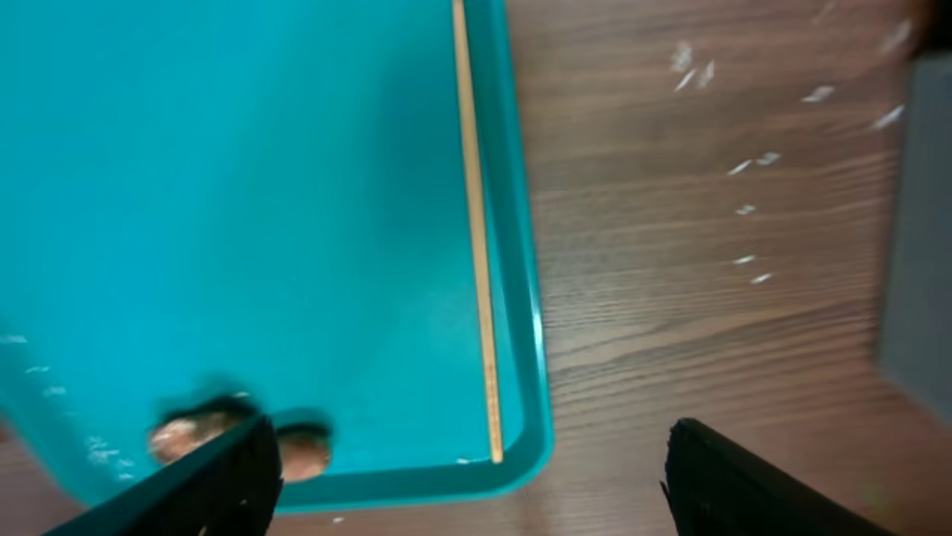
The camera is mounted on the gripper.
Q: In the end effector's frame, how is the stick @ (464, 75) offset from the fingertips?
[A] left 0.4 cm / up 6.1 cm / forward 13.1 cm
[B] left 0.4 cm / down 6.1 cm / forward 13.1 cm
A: A
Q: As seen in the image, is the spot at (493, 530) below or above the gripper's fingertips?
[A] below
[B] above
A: A
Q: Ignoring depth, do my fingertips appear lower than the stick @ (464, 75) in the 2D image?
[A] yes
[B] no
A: A
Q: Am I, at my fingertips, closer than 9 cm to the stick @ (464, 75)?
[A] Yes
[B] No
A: B
